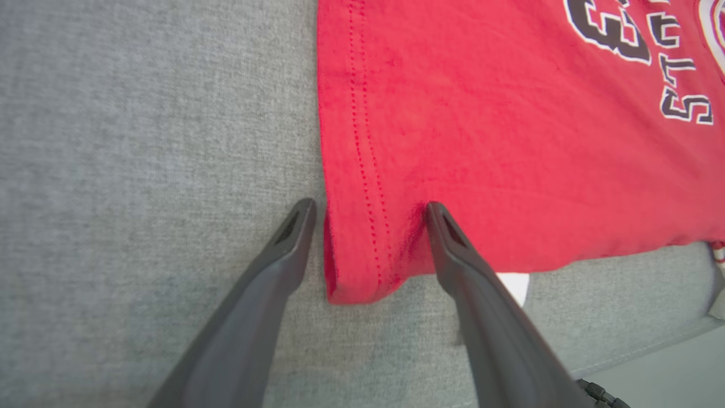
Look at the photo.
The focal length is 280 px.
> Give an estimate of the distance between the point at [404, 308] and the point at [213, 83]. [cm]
9.9 cm.
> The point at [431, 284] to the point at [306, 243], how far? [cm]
5.2 cm.
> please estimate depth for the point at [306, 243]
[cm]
8.4 cm.
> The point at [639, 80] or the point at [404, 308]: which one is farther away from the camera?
The point at [639, 80].
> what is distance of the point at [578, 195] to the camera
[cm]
12.9 cm.
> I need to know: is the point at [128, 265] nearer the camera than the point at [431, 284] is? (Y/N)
Y.
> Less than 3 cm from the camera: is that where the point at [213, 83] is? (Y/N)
N.
